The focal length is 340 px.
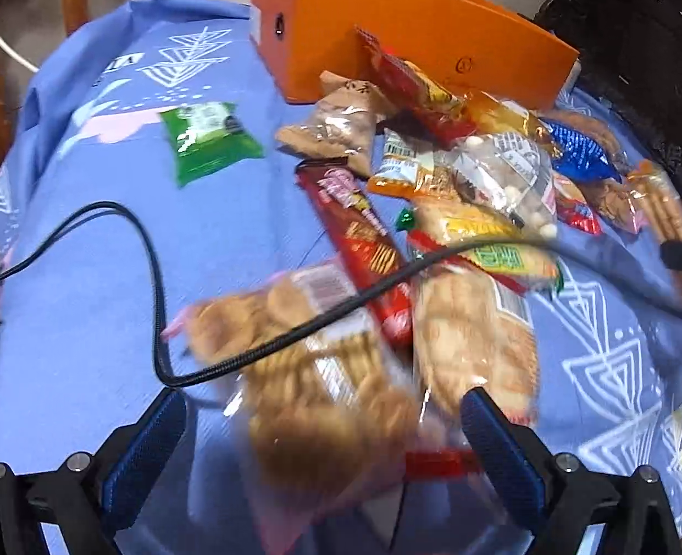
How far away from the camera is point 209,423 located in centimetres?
11.8

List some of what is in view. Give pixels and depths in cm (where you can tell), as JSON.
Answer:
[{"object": "black cable", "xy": [151, 265]}, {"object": "blue tablecloth", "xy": [79, 320], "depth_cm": 12.8}, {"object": "green packet", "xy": [209, 142], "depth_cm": 17.9}]

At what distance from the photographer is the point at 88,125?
0.692 feet

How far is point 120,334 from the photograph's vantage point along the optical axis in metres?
0.129

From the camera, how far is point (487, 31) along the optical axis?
0.732 ft

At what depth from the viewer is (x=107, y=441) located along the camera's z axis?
2.57 inches

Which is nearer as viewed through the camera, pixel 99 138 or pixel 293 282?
pixel 293 282

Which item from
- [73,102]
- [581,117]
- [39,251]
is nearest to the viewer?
[39,251]

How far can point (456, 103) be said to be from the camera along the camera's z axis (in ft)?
0.618

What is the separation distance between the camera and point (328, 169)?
0.612ft

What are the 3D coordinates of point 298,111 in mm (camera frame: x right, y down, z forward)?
(-32, -133, 246)

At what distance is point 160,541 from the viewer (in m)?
0.086

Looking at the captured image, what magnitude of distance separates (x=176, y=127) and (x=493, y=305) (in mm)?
198

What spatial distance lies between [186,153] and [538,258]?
213 mm

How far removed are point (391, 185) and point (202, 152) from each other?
0.116 metres

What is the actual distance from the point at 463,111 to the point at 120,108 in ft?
0.932

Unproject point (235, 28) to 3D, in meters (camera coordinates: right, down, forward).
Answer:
(-0.144, -0.362, 0.373)

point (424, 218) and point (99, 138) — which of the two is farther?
point (99, 138)
